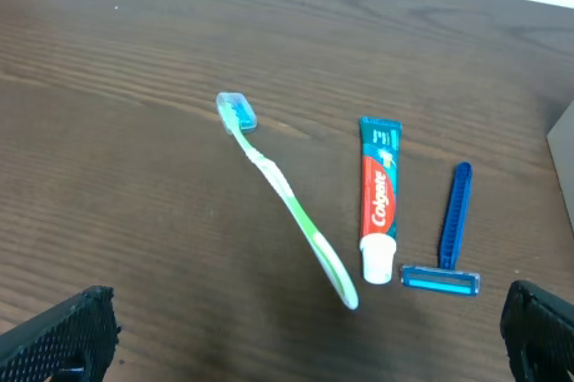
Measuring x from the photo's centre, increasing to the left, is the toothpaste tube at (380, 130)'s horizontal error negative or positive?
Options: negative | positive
negative
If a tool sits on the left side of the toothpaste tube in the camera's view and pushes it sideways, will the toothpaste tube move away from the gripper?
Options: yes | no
yes
